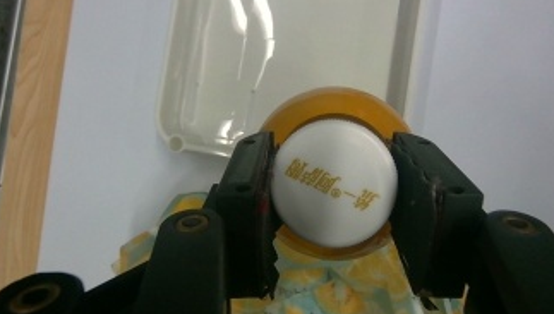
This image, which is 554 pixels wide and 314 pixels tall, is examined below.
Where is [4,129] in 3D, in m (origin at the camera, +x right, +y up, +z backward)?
(-0.846, 0.086, -1.198)

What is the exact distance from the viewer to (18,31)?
1196mm

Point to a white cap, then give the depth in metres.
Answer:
(331, 182), 0.090 metres

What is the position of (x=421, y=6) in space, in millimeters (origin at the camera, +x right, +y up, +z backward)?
(124, 130, -310)

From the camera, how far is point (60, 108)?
0.38 meters

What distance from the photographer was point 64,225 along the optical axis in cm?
38.2

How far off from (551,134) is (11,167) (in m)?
0.53

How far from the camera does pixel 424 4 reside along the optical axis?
31.0cm

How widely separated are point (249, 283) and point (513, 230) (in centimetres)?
5.3

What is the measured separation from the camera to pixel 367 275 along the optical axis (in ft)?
0.84

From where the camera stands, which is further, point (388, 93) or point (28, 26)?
point (28, 26)

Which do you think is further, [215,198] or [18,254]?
[18,254]

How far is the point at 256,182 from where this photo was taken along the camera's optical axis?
0.08 meters

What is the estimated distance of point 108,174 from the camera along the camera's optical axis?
37.2 cm

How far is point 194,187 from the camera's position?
35.4 centimetres

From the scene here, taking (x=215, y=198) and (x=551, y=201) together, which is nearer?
(x=215, y=198)

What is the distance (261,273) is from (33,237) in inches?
16.68

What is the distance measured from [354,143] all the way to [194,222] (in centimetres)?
4.1
